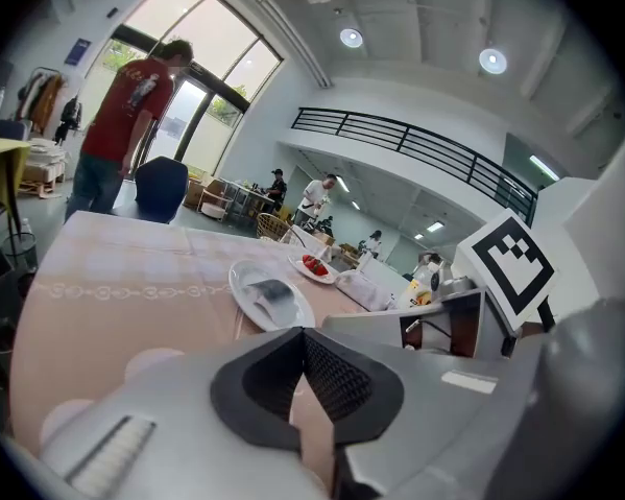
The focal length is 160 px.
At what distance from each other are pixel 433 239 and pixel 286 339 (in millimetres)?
6008

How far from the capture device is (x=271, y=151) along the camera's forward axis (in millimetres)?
3848

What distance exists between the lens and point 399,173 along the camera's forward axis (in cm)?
262.3

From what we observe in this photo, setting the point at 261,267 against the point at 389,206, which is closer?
the point at 261,267

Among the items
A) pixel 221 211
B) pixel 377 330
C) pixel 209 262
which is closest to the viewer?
pixel 377 330

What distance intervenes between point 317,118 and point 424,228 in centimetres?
446.1

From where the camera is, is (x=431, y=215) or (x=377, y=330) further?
(x=431, y=215)

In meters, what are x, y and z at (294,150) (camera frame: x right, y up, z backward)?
(-0.532, 3.112, -4.445)

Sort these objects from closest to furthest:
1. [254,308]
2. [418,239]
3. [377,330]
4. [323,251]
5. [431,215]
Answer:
[377,330], [254,308], [323,251], [431,215], [418,239]

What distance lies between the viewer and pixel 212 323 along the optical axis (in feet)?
0.447

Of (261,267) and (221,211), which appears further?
(221,211)

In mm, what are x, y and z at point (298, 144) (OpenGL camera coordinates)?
(-327, 2712, -3601)

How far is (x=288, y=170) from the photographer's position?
4675mm

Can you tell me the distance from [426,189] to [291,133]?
11.800 ft

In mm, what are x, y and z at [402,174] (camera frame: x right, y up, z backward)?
(1695, 1413, -2600)

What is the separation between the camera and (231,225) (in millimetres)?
2771

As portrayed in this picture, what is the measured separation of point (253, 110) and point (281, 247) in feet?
13.895

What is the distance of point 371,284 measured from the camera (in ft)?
1.324

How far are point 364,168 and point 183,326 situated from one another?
168.97 inches

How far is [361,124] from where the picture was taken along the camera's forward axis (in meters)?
3.025

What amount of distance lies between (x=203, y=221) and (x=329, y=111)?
405.3cm

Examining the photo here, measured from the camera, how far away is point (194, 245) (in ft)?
0.776

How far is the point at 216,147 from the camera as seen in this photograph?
114.96 inches
